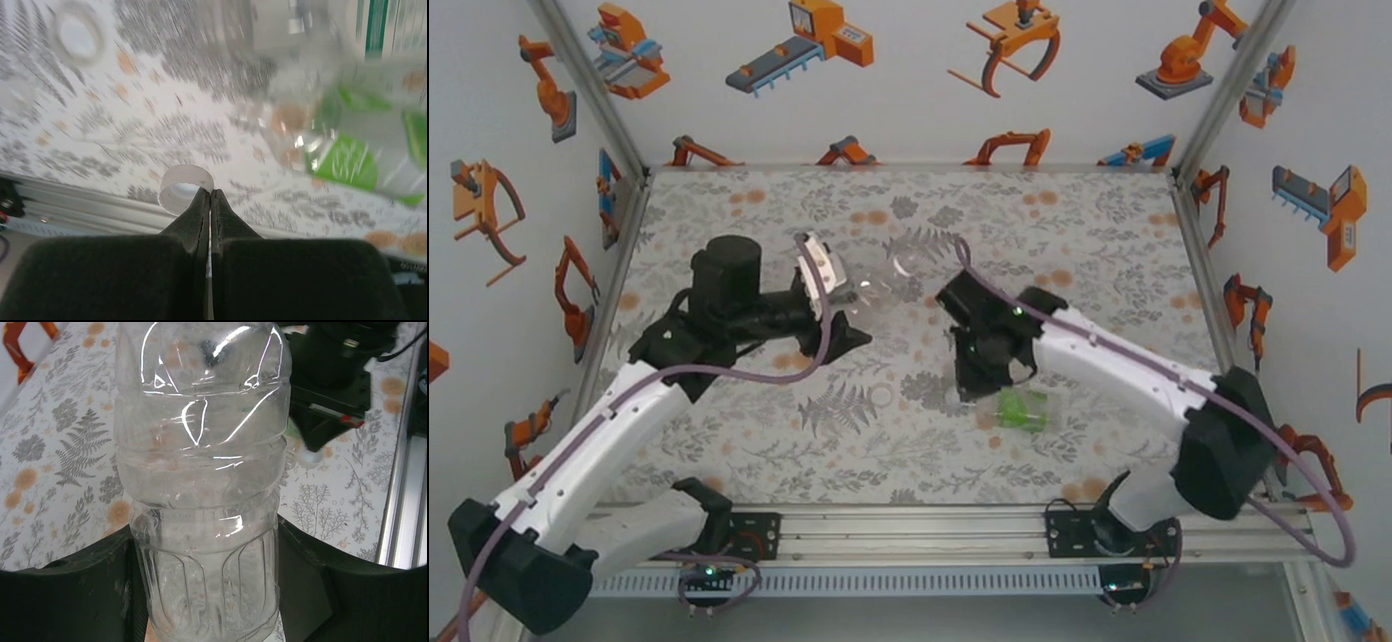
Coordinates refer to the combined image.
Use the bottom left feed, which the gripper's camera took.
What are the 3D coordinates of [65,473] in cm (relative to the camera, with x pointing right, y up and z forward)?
(-25.6, 1.6, 45.6)

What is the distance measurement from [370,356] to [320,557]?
179 mm

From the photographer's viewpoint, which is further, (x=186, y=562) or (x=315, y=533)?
(x=315, y=533)

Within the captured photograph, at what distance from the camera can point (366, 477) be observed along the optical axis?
398mm

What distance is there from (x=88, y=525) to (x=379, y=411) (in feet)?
1.688

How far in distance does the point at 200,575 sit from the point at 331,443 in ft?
1.298

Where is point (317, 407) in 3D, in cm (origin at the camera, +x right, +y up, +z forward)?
(9.4, 6.6, 22.9)

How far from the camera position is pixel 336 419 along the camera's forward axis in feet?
0.760

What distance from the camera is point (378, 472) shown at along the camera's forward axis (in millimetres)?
398

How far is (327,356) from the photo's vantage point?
0.196 m

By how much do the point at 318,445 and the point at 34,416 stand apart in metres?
0.521

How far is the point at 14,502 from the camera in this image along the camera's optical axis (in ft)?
1.467

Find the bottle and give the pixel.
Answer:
(203, 455)

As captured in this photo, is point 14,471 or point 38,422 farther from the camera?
point 38,422

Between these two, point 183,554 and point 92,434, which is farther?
point 92,434

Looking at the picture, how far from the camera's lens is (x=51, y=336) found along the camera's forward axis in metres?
0.594

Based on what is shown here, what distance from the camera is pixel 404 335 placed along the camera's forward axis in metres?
0.479

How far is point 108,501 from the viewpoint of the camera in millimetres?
429
